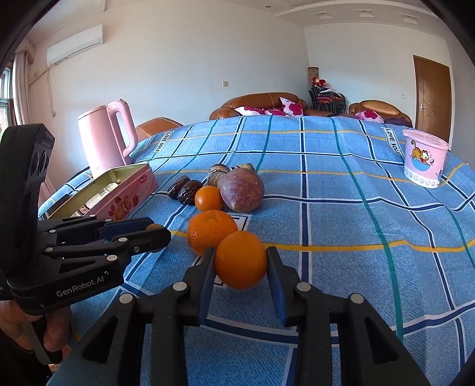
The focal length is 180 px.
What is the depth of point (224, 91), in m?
2.480
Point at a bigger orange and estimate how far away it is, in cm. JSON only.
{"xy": [208, 227], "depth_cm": 14.9}
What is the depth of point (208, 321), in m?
0.108
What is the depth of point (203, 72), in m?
2.149
